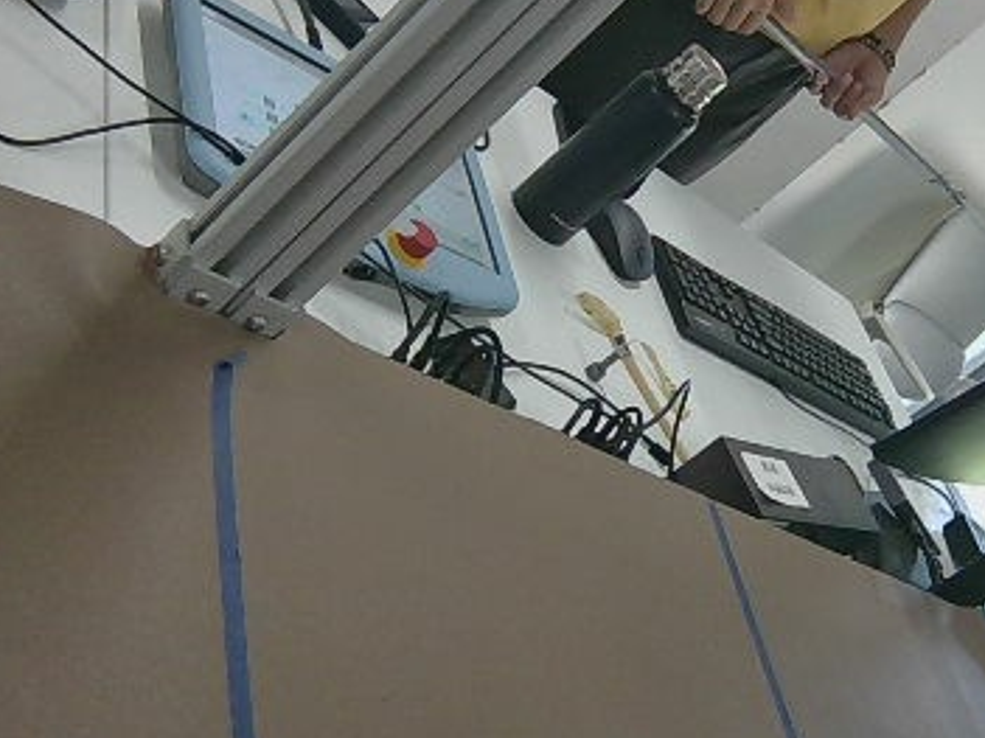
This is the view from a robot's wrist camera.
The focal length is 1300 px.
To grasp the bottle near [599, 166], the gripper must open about 0.066 m.
